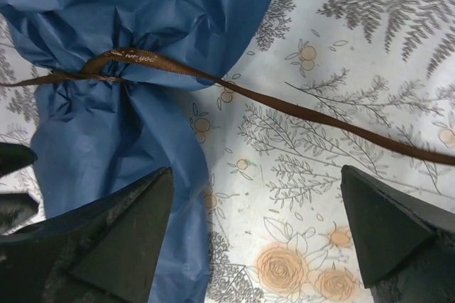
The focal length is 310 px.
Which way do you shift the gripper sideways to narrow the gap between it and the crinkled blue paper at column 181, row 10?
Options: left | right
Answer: left
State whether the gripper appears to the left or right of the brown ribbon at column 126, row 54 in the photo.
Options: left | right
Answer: right
